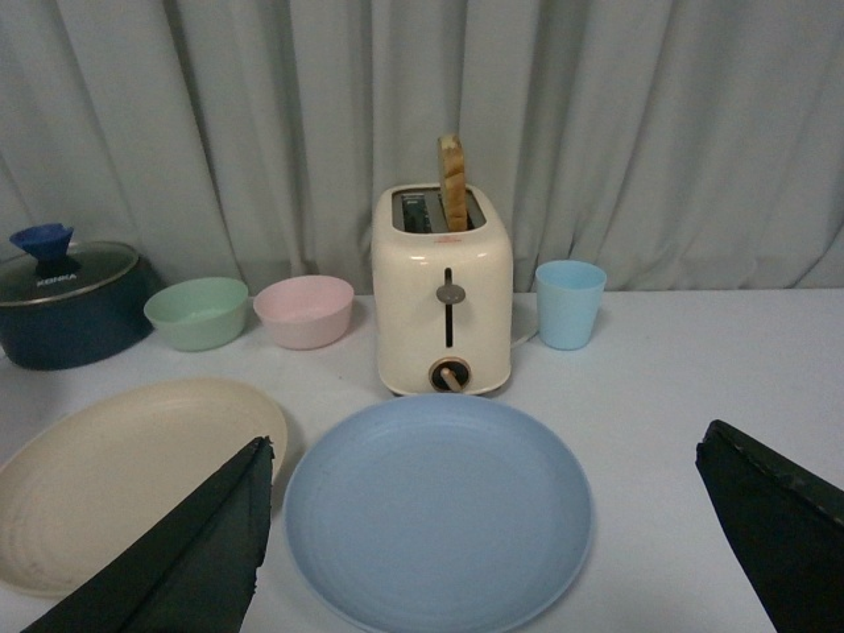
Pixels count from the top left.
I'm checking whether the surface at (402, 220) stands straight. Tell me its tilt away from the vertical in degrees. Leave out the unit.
78
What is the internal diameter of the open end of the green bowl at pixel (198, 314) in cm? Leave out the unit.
11.4
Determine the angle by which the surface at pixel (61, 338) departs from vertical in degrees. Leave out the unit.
5
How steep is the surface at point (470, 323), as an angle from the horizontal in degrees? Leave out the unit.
89
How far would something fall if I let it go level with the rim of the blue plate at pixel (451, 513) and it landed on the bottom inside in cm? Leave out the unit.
2.3
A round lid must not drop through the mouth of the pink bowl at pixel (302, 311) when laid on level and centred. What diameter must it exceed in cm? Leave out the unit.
11.4
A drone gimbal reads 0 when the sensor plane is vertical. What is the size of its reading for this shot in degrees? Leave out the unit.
30
